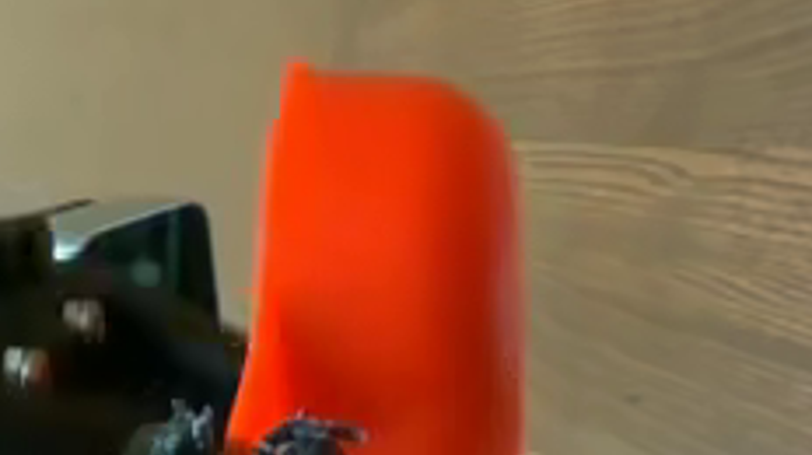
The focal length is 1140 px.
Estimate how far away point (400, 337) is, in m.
0.118
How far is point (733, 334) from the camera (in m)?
0.455
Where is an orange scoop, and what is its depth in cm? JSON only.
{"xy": [386, 320], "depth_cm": 11.8}
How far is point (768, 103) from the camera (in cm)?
46.3
